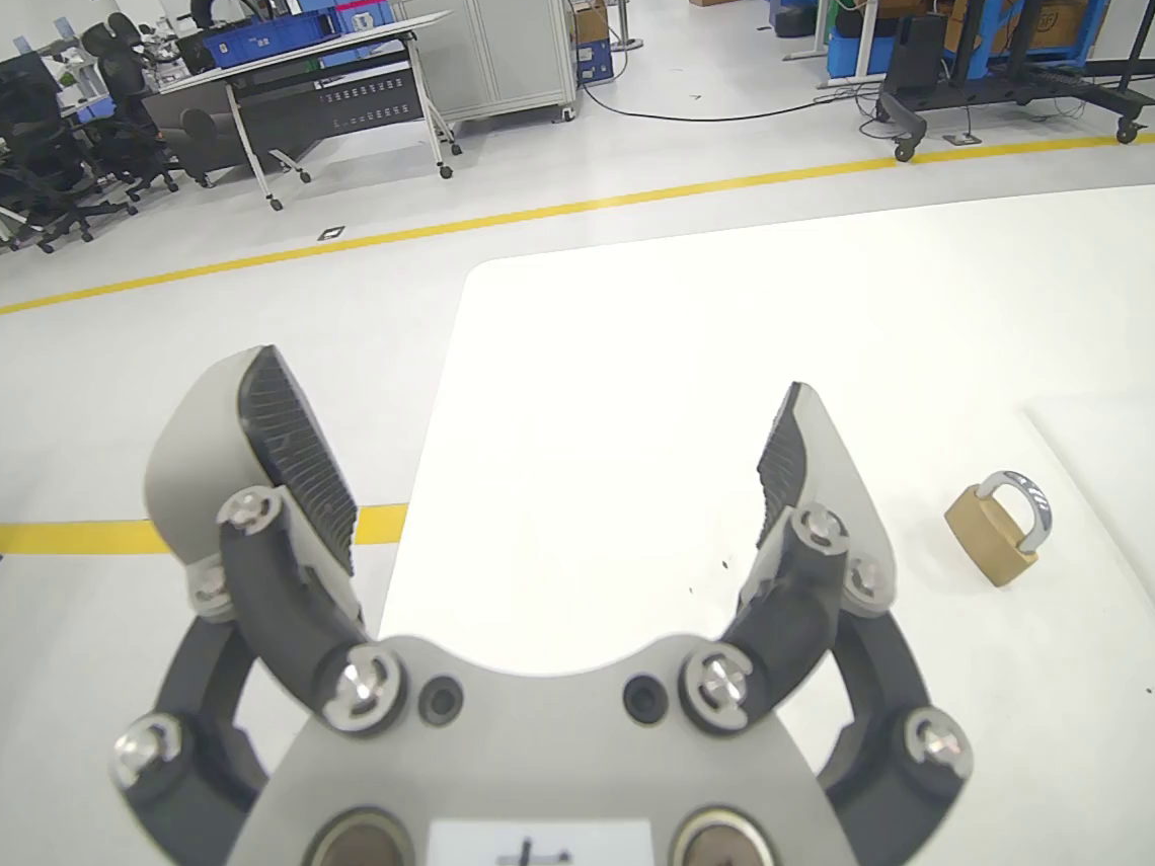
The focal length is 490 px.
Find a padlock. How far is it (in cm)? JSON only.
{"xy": [990, 532], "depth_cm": 23.8}
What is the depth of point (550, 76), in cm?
276.0
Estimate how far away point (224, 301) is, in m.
2.036
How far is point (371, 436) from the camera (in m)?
1.347
